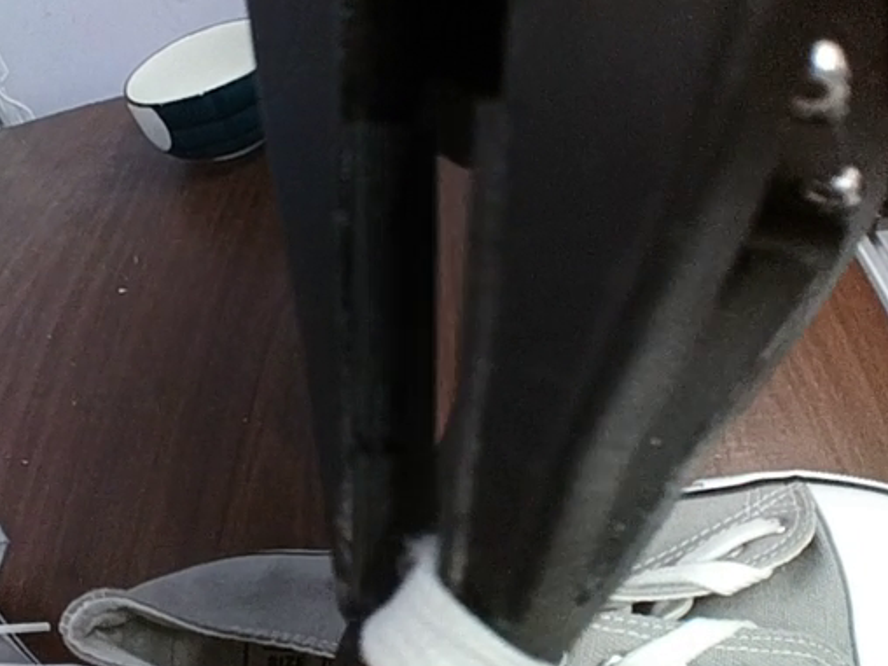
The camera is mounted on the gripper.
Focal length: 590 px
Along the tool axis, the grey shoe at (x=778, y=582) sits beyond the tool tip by 1.5 cm.
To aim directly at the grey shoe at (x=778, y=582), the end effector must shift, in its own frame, down.
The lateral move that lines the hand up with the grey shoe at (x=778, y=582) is 9.9 cm to the right.
